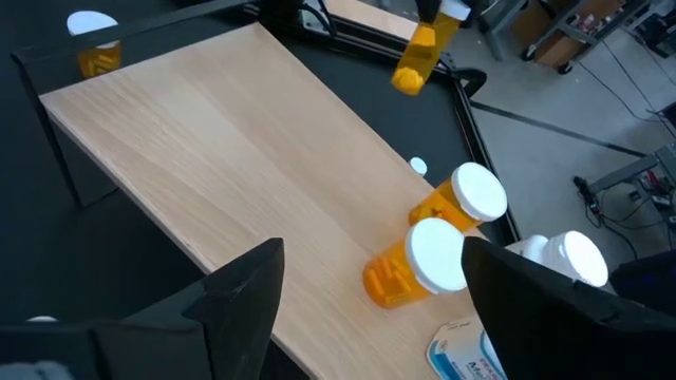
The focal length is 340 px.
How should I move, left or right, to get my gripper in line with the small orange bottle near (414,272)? Right
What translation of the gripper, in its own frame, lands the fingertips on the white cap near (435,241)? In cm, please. Right by 4.6cm, down by 4.2cm, forward by 8.3cm
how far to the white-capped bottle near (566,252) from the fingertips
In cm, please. ~18.1cm
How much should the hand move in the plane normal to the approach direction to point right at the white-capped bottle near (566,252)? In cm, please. Right by 13.8cm, down by 6.0cm
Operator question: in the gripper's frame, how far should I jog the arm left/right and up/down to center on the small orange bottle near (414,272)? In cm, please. Right by 3.1cm, down by 5.4cm
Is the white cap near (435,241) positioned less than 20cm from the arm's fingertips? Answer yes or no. Yes
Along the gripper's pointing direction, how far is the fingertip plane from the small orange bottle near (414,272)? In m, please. ~0.068m
